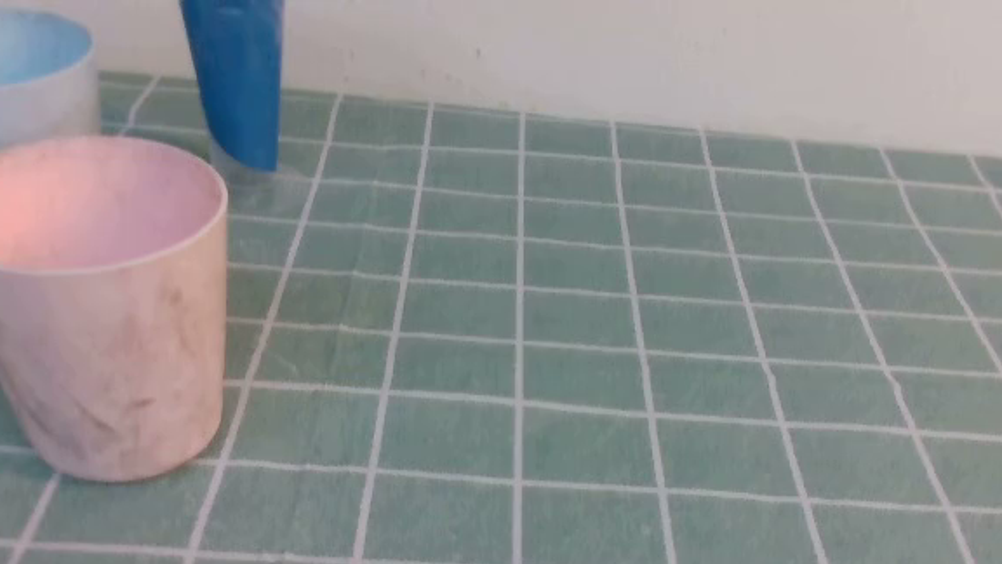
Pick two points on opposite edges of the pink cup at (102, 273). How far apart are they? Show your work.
Real size ≈ 9.7 cm
Edge pixels: (102, 136), (102, 479)
Apparent size = 479 - 136 = 343 px
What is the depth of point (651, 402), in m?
0.37
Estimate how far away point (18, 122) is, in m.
0.32
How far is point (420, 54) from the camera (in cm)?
52.8
